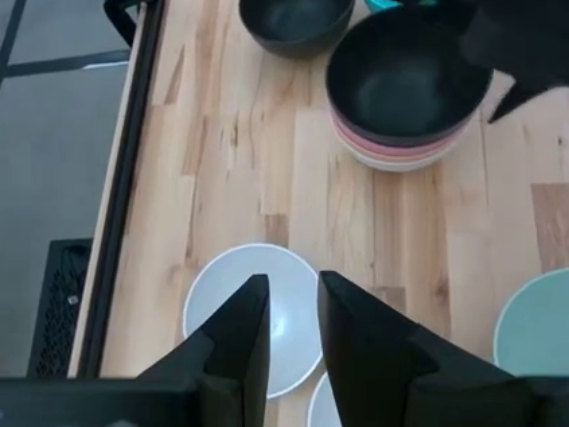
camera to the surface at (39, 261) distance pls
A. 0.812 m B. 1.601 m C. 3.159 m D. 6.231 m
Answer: B.
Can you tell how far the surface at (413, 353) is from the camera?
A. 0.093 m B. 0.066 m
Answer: B.
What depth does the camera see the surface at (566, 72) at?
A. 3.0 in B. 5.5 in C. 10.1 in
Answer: C.
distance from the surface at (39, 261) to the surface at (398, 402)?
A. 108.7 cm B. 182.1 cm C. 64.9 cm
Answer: B.
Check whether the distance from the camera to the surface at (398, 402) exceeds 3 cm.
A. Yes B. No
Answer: A.
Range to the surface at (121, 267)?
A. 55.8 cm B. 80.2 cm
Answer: A.
